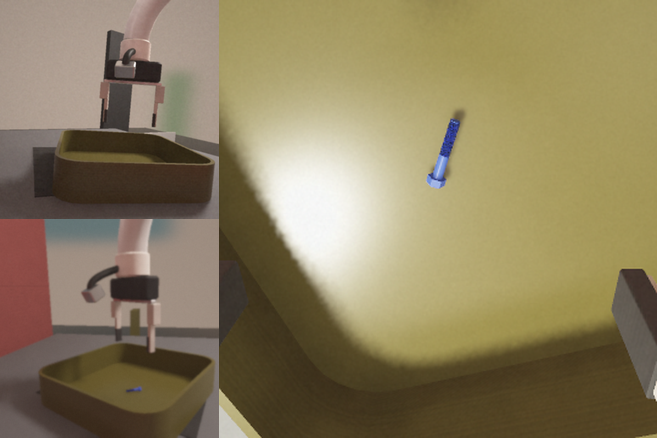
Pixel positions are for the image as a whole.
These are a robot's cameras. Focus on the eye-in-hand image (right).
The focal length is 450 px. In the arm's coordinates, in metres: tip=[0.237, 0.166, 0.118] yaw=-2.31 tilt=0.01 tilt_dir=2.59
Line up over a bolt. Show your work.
Bolt: pixel (443, 156)
Where the gripper would land: (446, 155)
Offset right in the image ≈ -0.001 m
Offset up in the image ≈ -0.001 m
Image right, in the arm's axes = (cos(yaw), sin(yaw)) = (cos(-2.31), sin(-2.31)) = (-0.674, -0.739)
Image up, in the arm's axes = (-sin(yaw), cos(yaw)) = (0.739, -0.674)
Move = offset right * image right + offset up * image up = -0.001 * (-0.674, -0.739) + (-0.001) * (0.739, -0.674) = (0.000, 0.001) m
Goal = tip + move = (0.237, 0.166) + (0.000, 0.001) = (0.237, 0.167) m
Distance to move = sqrt(0.000^2 + 0.001^2) = 0.001 m
Already lined up (within 0.02 m)? 0.001 < 0.02, so yes
